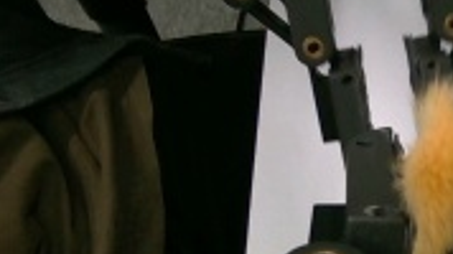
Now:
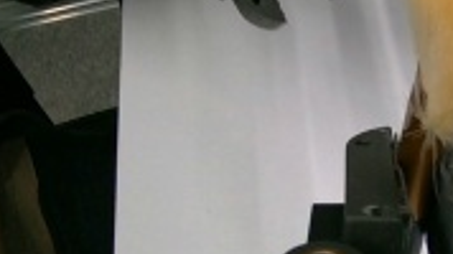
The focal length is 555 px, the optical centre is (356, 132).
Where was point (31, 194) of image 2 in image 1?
[141, 118]
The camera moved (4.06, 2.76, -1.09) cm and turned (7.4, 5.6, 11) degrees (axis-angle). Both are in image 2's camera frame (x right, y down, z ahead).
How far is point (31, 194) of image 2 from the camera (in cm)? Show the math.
In image 1: (141, 118)
Lens distortion: small
With the camera's turn undone = (141, 118) rotated by (-7.4, -5.6, -11) degrees = (82, 240)
Disparity in x = 82 - 31 = 51 px
Pixels from centre = 82 - 356 = -274 px
Depth = (focal length * move right - pixels from centre * move ahead) / disparity = (555 * 4.06 - (-274) * (-1.09)) / 51 = (2253.3 - 298.66) / 51 = 1954.64 / 51 = 38.3 cm
